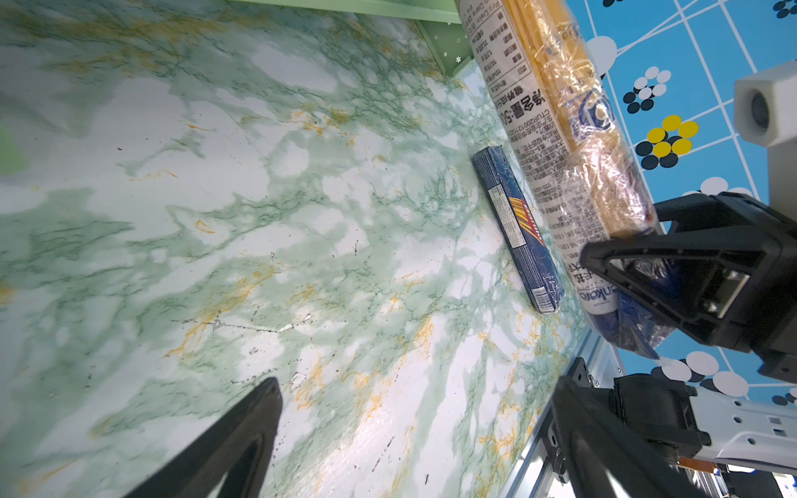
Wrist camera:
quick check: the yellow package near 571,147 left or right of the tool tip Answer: right
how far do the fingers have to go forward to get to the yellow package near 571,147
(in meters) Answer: ~0.108 m
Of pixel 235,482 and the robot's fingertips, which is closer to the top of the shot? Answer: the robot's fingertips
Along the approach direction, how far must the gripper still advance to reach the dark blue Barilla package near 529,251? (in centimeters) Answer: ~31.6 cm
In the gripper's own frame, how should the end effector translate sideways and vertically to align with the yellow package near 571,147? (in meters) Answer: right by 0.095 m / up by 0.056 m
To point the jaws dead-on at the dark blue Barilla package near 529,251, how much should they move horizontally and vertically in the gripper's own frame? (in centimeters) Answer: right by 18.5 cm / down by 13.2 cm
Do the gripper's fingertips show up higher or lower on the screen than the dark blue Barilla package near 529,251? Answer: lower
